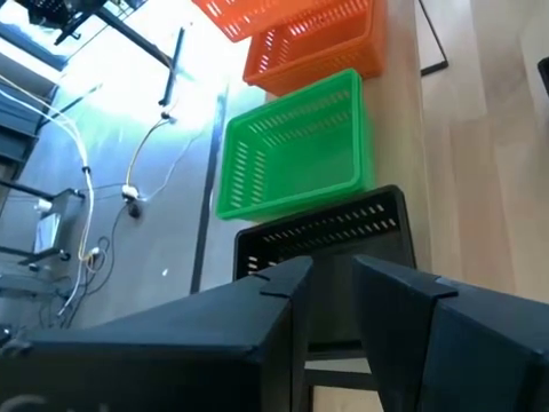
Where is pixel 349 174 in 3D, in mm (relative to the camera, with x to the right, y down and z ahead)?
(73, -30, 353)

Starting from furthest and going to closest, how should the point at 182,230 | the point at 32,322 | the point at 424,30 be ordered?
the point at 32,322 → the point at 182,230 → the point at 424,30

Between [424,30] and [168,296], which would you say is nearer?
[424,30]

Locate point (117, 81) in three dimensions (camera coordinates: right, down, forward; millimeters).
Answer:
(-1602, -1269, 3896)

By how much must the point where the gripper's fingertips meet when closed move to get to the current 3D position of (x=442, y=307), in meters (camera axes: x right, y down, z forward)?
(0.011, -0.003, -0.047)

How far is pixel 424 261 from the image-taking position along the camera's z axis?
11.46 inches

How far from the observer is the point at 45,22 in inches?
90.70

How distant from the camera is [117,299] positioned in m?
2.519

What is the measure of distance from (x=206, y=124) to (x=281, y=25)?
220.2 cm

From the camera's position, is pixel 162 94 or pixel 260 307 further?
pixel 162 94

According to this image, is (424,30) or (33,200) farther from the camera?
(33,200)

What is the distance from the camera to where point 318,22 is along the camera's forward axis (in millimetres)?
453

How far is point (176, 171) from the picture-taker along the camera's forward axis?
2603 mm

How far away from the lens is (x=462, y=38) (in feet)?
1.672

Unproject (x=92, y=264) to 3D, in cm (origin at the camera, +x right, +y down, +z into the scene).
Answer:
(-138.3, 45.0, 289.5)

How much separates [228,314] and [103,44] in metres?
5.366

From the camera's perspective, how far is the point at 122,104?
3592 millimetres

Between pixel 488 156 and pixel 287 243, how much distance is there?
0.909ft

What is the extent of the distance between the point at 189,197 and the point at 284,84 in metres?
2.058

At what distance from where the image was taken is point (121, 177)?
3083 mm

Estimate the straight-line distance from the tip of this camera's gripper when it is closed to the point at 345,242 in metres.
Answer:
0.231

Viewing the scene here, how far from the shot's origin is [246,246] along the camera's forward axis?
350mm

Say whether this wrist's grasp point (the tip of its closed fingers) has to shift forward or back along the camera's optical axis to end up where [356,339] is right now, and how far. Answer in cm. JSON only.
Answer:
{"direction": "forward", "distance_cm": 18.9}

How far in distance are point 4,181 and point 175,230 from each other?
80.77 inches

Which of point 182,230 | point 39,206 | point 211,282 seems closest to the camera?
point 211,282

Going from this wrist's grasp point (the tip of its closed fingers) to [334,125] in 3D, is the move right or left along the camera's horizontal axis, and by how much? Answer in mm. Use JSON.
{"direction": "right", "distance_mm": 46}

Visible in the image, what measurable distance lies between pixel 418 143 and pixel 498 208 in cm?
15.6
